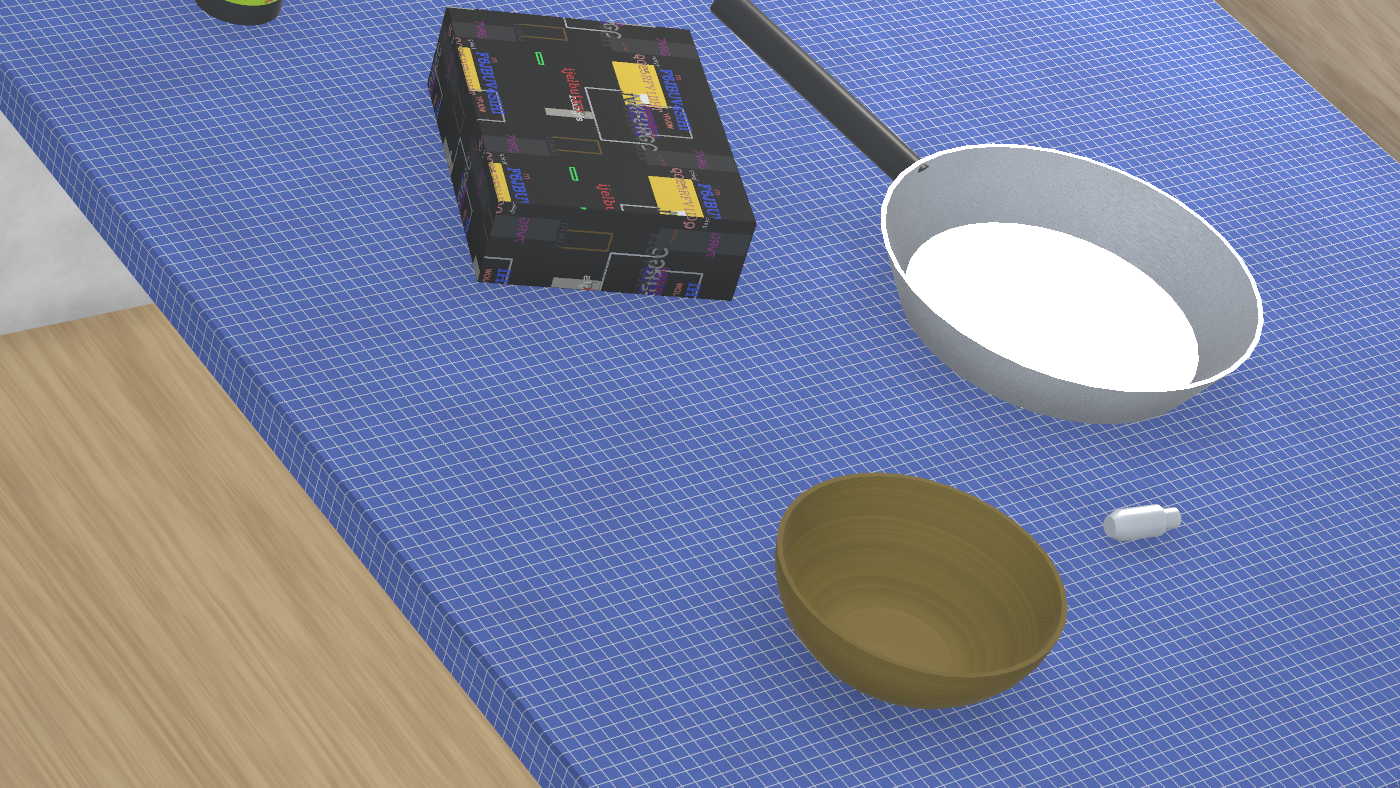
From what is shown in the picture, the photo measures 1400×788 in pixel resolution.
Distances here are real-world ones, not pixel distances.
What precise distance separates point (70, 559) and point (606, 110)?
2.611 feet

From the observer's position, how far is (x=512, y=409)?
2137mm

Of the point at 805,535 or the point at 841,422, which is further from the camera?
the point at 841,422

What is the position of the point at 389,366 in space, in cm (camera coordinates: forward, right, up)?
(213.9, -17.3, 1.5)

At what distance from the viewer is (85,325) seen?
311.5 centimetres

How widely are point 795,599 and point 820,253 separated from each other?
39.8 centimetres

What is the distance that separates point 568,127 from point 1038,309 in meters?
0.31

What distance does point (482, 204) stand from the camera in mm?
2219

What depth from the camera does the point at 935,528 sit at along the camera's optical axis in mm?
2090

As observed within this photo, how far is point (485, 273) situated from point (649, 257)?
0.10 metres

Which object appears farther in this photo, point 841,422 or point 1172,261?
point 1172,261

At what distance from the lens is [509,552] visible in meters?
2.04

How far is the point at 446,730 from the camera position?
2.85 metres

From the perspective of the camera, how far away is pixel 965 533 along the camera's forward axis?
82.15 inches

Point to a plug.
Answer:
[1141, 522]

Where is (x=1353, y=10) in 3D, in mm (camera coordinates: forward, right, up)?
(2589, 440, 258)

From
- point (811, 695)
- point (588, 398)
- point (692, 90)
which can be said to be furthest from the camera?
point (692, 90)

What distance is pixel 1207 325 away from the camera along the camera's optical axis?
7.711ft

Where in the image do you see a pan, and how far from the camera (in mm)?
[1041,263], 2374 mm
